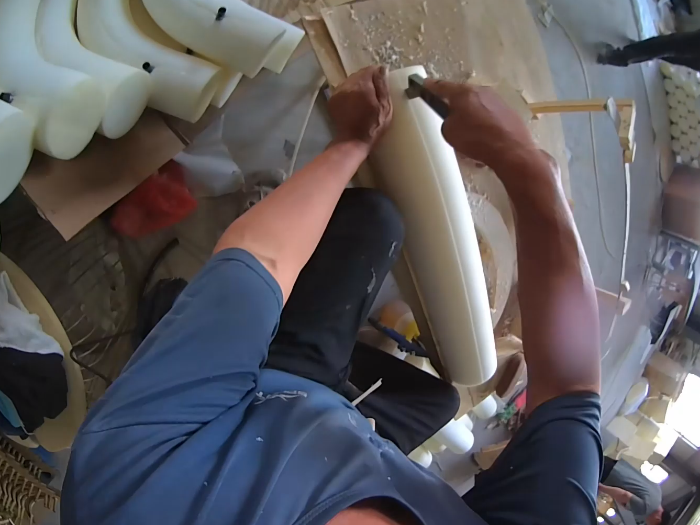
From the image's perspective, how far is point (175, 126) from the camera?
0.719 m

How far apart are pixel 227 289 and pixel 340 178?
0.226m

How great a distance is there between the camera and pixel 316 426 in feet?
0.809

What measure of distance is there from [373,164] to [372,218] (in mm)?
114

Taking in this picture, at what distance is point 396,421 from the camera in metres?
0.567

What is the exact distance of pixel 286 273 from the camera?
13.25 inches

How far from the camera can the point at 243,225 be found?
309mm

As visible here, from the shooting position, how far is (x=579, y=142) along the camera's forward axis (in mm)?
1299

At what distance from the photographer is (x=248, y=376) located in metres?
0.222

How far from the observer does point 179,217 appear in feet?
2.586

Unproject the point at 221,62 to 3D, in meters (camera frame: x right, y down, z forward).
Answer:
(-0.265, -0.407, 0.528)

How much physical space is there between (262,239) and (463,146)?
215 mm

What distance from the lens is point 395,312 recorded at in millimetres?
1082

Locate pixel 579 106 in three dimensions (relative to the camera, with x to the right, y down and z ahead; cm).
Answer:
(49.0, -35.5, 51.5)

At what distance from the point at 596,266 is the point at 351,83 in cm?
212.2

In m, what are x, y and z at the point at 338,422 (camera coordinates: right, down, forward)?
(-0.013, 0.156, 0.290)
